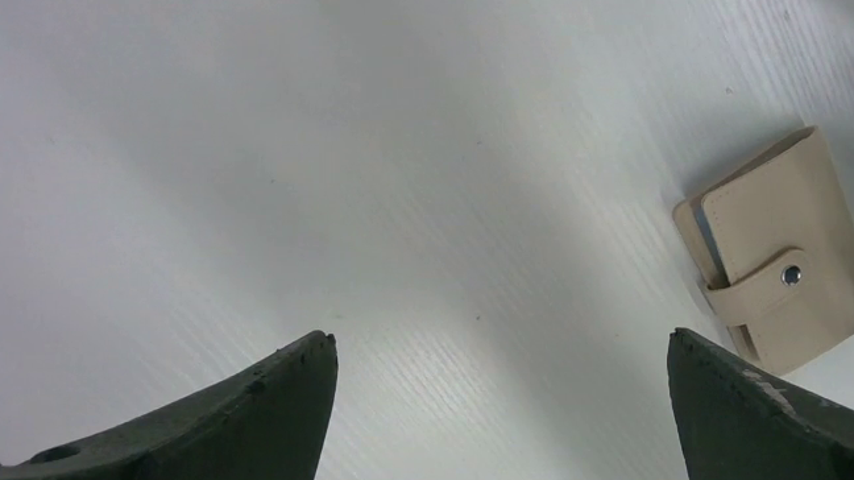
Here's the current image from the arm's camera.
**Question:** Range to the card holder seen at (767, 227)?
**Answer:** 27 cm.

**Question:** How much is the width of the card holder seen at (767, 227)?
**Answer:** 8 cm, roughly.

